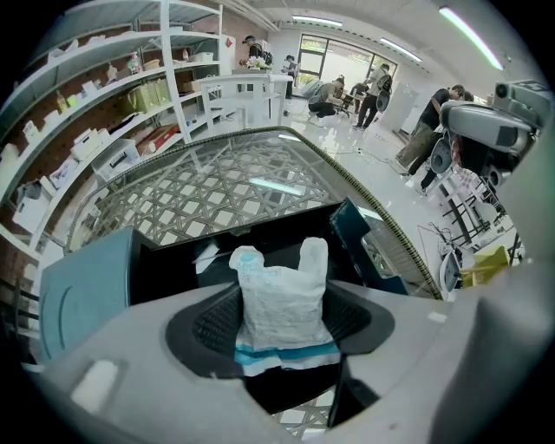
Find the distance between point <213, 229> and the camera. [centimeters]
16.5 centimeters

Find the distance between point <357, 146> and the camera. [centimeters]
186.8 centimeters

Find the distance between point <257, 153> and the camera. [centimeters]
26.3 centimeters

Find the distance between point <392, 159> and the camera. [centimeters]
183.1 centimeters

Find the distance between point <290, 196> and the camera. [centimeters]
20.9 centimeters

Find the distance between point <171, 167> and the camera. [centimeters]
21.4 centimeters

